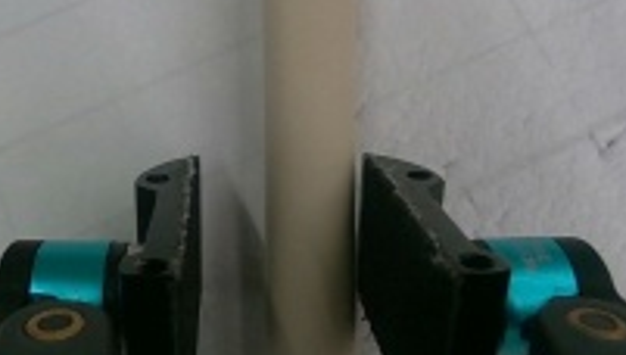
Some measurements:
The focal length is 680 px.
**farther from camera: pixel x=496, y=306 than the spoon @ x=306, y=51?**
no

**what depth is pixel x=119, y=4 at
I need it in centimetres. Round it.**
I'd say 12 cm.

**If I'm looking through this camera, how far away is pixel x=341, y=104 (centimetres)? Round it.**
Around 10 cm.

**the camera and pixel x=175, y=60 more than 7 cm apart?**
yes

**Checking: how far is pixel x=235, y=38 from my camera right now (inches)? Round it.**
Maybe 5 in.

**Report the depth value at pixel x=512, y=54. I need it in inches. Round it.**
Depth: 5 in.

